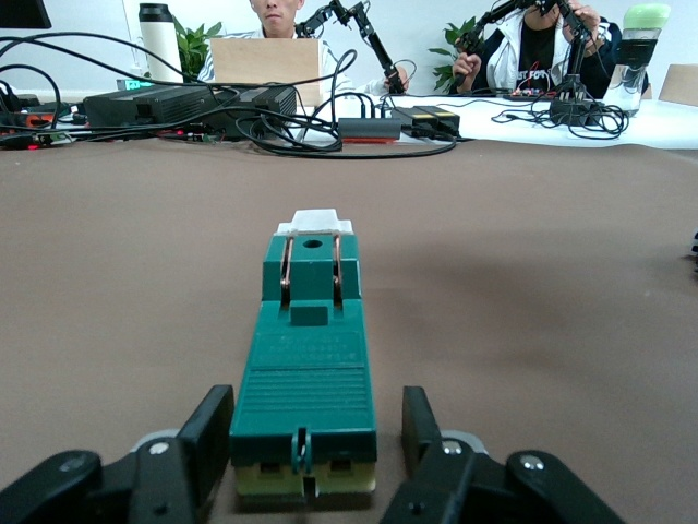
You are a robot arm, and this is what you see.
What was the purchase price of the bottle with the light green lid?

The photo cannot show its price.

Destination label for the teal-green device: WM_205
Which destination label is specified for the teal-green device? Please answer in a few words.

WM_205

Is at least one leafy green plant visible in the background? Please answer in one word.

Yes

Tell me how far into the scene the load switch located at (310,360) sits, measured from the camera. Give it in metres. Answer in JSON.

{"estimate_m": 0.148}

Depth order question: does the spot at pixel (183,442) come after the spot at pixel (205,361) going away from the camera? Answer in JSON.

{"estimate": false}

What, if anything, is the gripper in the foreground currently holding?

It does not appear to be holding anything.

